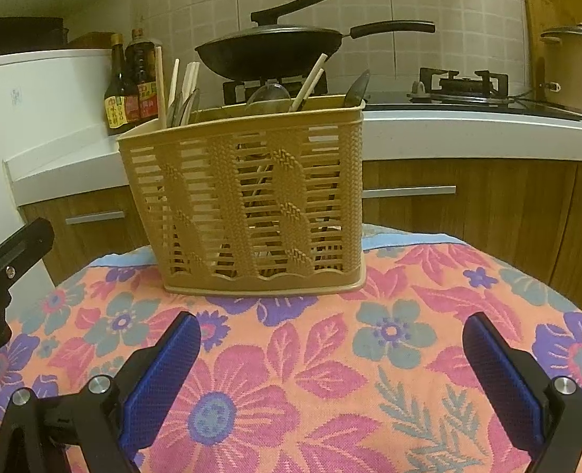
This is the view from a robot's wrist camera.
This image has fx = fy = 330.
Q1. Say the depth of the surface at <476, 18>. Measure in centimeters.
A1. Roughly 70.4 cm from the viewpoint.

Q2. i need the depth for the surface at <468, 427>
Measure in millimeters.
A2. I'd estimate 137 mm.

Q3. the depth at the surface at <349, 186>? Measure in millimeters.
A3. That's 217 mm.

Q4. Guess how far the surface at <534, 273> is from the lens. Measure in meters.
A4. That's 0.446 m.

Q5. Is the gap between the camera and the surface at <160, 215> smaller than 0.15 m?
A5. no

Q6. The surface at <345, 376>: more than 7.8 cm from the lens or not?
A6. yes

